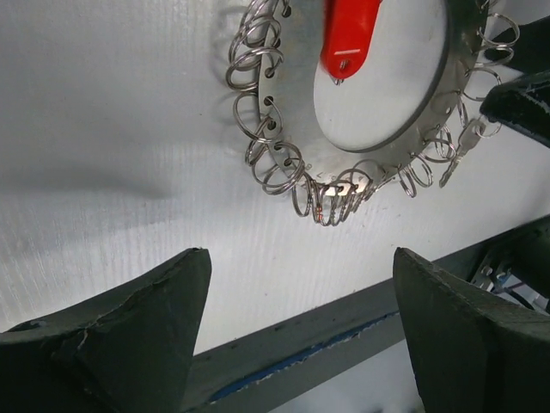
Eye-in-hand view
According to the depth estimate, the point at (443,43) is 19.2 cm from the camera.
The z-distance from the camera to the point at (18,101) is 11.8 cm.
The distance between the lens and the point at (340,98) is 17.7 cm.
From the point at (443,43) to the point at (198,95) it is 13.6 cm.
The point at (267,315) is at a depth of 24.4 cm.
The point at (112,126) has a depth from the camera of 13.5 cm.
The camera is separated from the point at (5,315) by 15.3 cm.
